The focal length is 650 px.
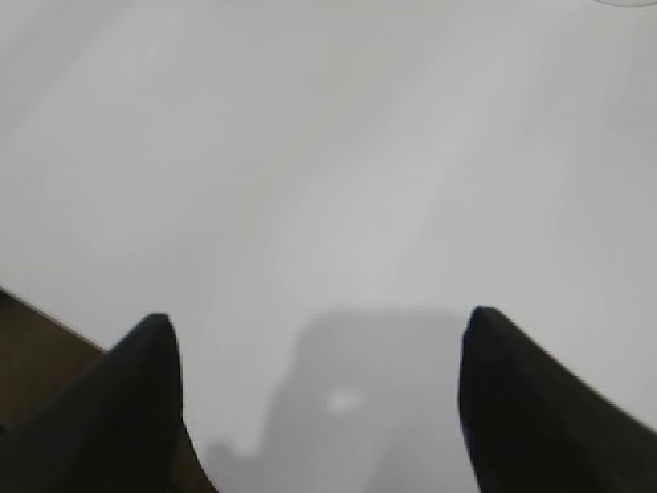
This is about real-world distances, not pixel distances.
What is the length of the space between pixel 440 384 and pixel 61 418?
7.60 inches

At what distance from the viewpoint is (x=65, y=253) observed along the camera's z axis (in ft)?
0.940

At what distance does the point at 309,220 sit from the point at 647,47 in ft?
0.633

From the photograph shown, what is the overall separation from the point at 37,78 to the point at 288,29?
12.9 centimetres

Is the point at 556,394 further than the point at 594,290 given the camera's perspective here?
No

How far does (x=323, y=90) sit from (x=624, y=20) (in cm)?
16.0

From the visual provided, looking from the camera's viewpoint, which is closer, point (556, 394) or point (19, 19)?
point (556, 394)

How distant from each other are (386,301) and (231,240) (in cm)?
7.3

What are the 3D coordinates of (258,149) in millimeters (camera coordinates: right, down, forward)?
(-33, -46, 306)

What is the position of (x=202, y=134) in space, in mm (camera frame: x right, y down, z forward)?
(-61, -54, 310)

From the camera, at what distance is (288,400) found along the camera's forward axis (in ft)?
0.842

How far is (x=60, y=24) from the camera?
34.3cm

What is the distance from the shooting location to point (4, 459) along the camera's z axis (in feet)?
0.246

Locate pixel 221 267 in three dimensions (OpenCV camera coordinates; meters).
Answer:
(-0.046, 0.009, 0.281)

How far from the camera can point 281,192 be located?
0.295 meters

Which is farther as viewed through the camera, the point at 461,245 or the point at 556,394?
the point at 461,245

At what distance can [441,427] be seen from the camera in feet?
0.822

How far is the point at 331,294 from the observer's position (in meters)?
0.274

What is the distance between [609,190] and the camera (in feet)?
0.955

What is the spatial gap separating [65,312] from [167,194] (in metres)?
0.067

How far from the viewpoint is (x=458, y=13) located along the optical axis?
0.338 metres
